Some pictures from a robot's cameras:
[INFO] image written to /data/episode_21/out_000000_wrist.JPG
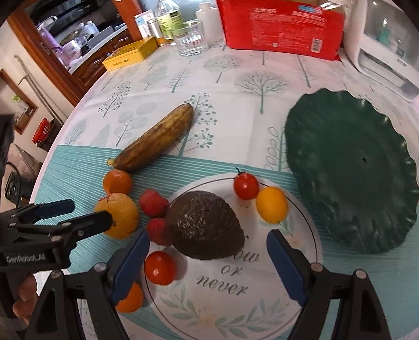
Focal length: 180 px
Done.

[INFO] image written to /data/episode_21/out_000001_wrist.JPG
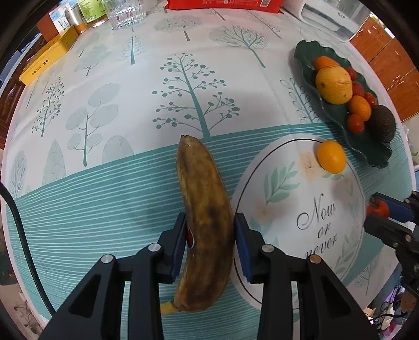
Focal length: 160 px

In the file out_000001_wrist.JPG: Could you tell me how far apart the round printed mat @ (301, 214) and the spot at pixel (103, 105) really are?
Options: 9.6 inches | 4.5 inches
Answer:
9.6 inches
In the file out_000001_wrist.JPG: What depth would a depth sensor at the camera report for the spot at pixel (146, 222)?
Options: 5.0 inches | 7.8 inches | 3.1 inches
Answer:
5.0 inches
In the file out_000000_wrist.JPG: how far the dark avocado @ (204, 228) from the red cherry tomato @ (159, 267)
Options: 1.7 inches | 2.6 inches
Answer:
2.6 inches
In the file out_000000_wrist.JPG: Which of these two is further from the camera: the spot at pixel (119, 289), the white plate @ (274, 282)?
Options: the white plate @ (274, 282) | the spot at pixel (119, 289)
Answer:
the white plate @ (274, 282)
